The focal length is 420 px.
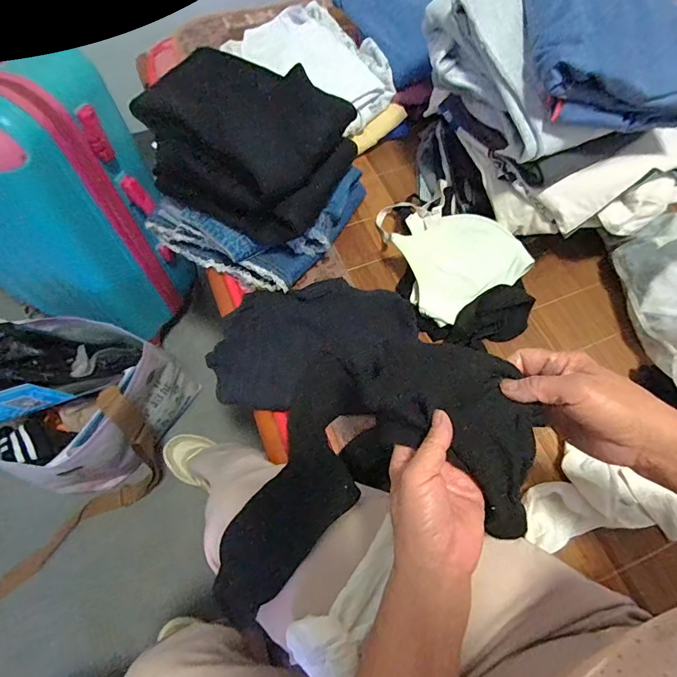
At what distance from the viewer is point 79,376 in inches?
29.32

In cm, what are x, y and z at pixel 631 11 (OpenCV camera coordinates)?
(32.6, -36.4, 46.2)

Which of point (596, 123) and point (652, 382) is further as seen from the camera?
point (652, 382)

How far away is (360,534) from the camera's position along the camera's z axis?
398mm

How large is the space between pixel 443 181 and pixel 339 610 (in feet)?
1.85

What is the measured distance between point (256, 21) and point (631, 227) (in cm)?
82.0

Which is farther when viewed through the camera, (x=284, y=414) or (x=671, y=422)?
(x=284, y=414)

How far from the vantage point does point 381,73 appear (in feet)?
2.20

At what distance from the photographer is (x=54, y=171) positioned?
0.61 m

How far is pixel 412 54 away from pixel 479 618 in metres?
0.77

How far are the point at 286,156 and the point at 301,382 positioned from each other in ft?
0.94

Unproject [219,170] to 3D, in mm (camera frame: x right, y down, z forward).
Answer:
(-143, -203, 502)

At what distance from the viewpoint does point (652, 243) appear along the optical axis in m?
0.56

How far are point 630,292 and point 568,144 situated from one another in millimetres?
227

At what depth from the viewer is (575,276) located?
634 millimetres

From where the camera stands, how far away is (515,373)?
13.21 inches

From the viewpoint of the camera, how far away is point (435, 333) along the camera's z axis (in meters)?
0.55

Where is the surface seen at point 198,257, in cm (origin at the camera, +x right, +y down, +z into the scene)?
(-21.3, -12.3, 63.3)

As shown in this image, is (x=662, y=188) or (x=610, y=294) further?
(x=610, y=294)

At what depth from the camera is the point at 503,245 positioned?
1.782 ft

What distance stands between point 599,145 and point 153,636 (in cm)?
111.4

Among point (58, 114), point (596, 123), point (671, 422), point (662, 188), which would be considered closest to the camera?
point (671, 422)

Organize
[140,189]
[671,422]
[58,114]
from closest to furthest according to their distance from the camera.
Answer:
[671,422], [58,114], [140,189]
